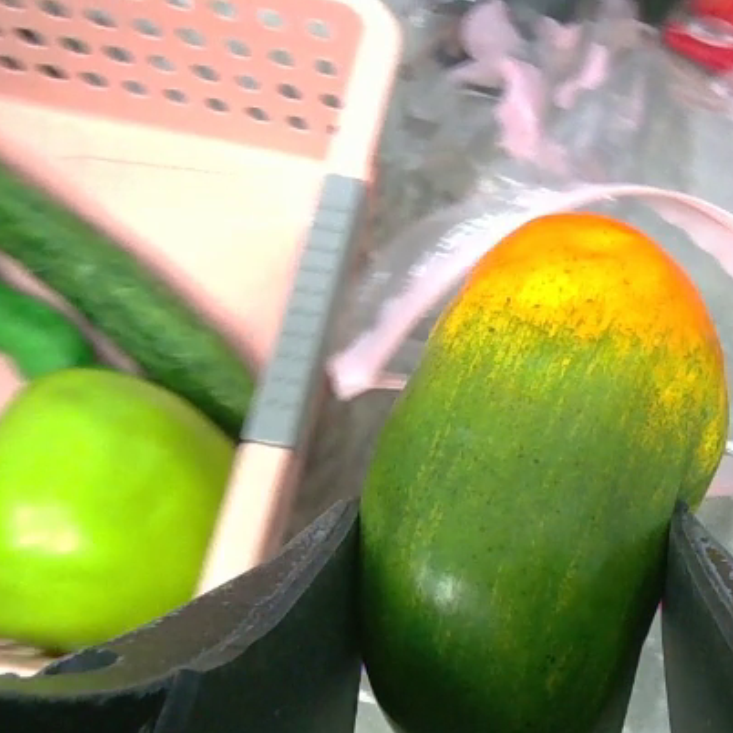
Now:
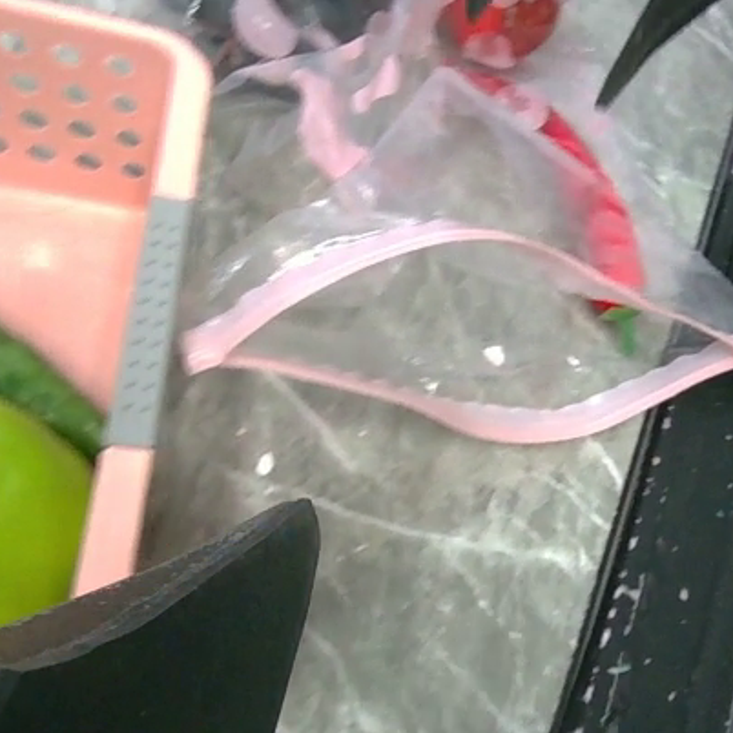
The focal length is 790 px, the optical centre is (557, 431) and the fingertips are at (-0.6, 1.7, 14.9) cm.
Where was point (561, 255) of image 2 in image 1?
out of view
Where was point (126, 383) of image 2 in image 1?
[274, 376]
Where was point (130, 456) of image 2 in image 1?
[268, 454]
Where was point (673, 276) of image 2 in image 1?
out of view
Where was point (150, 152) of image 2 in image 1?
[339, 117]
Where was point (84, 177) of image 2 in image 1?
[290, 139]
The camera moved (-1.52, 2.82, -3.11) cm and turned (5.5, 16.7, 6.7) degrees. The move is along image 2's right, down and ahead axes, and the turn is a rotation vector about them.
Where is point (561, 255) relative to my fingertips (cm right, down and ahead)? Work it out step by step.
Match in image 1: out of view, so can't triangulate
Depth ≈ 33.4 cm
Right of the camera = (x - centre x) · depth / focal length = (561 - 557) · 33.4 / 790 = 0.2 cm
Down from the camera = (y - centre y) · depth / focal length = (255 - 431) · 33.4 / 790 = -7.4 cm
Offset = (right, down, depth) - fingertips = (0.2, -7.4, 33.4) - (-0.6, 1.7, 14.9) = (0.8, -9.1, 18.5) cm
Is that point where the fingertips would close? no
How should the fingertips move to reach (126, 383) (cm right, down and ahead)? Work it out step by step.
Match in image 1: (274, 376)
Lens distortion: small
With the camera's turn undone = (274, 376) rotated by (-5.5, -16.7, -6.7) degrees = (-26, 504)
Disparity in x = -26 - 126 = -152 px
Pixels from centre = -26 - 557 = -583 px
Depth = (focal length · move right - pixels from centre · move ahead) / disparity = (790 · (-1.52) - (-583) · (-3.11)) / (-152) = (-1200.8 - 1813.13) / (-152) = -3013.93 / (-152) = 19.8 cm
Right of the camera = (x - centre x) · depth / focal length = (126 - 557) · 19.8 / 790 = -10.8 cm
Down from the camera = (y - centre y) · depth / focal length = (383 - 431) · 19.8 / 790 = -1.2 cm
Offset = (right, down, depth) - fingertips = (-10.8, -1.2, 19.8) - (-0.6, 1.7, 14.9) = (-10.2, -2.9, 4.9) cm
Is that point where the fingertips would close? no
